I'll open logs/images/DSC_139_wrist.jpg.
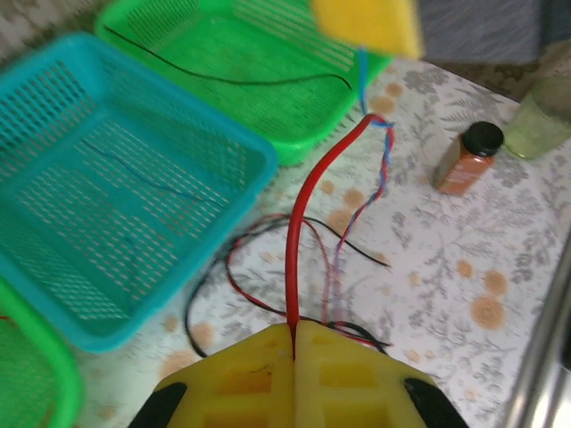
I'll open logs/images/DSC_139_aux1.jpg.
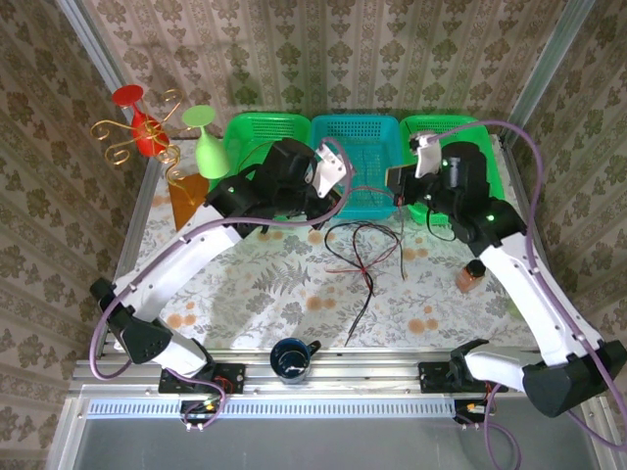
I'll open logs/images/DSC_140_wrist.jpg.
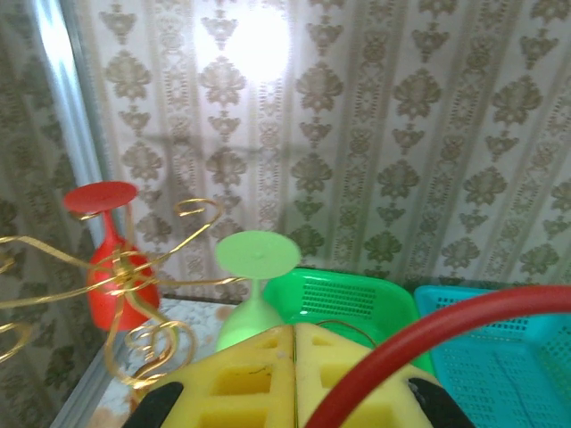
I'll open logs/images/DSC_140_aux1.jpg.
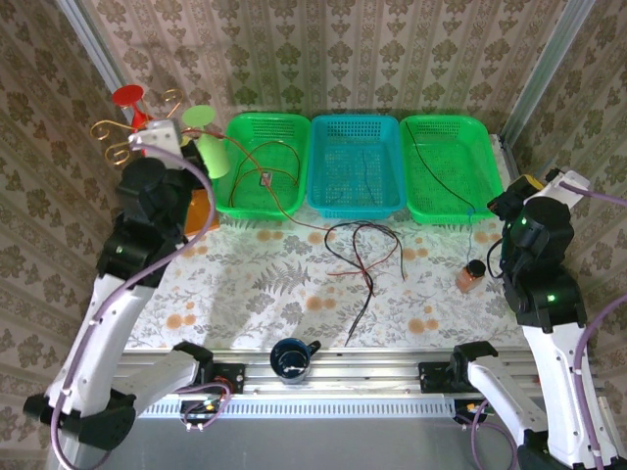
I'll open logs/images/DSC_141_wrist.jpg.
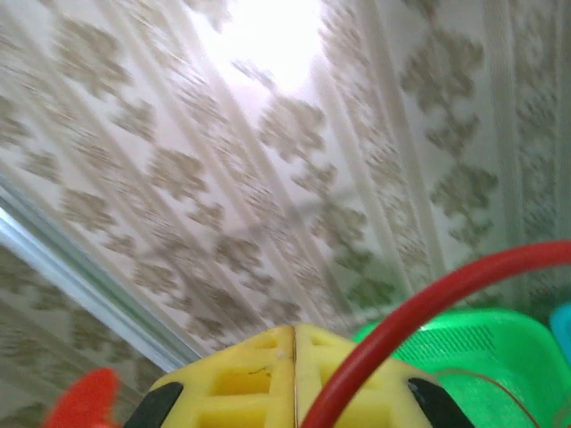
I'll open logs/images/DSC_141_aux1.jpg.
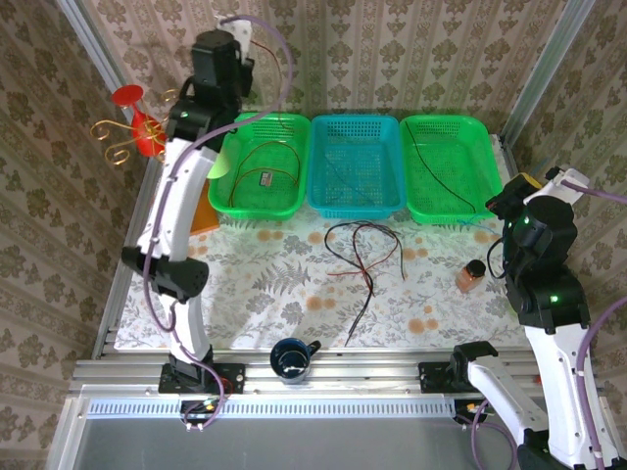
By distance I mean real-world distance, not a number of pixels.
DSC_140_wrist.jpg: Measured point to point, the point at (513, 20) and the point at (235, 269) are 47.3 cm apart.
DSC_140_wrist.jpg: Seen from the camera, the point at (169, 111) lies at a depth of 53.5 cm.
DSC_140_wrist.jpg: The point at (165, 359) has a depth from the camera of 37.3 cm.
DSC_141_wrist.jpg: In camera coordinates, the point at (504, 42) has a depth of 27.8 cm.
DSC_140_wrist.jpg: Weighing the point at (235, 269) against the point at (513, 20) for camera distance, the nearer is the point at (235, 269).
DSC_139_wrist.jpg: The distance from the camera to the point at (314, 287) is 41.9 cm.
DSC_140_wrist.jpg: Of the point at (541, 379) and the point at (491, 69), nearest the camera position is the point at (491, 69).
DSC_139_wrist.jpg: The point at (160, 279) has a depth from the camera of 41.7 cm.
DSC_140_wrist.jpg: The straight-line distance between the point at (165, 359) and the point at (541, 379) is 61.4 cm.
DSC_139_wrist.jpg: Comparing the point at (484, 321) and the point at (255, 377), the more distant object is the point at (484, 321).
